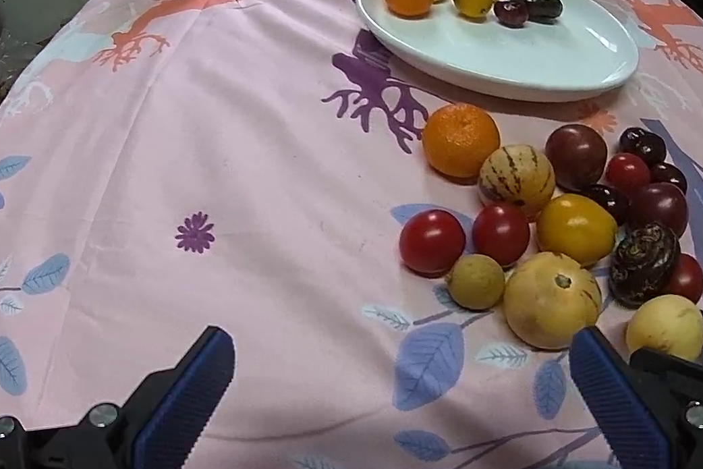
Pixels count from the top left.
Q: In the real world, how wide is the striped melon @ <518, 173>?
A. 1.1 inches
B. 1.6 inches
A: B
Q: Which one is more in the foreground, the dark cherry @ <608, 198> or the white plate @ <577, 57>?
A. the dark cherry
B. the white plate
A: A
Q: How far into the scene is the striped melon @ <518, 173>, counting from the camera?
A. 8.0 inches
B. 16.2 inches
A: A
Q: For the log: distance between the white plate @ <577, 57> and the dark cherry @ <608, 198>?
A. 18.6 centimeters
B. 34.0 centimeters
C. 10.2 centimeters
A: A
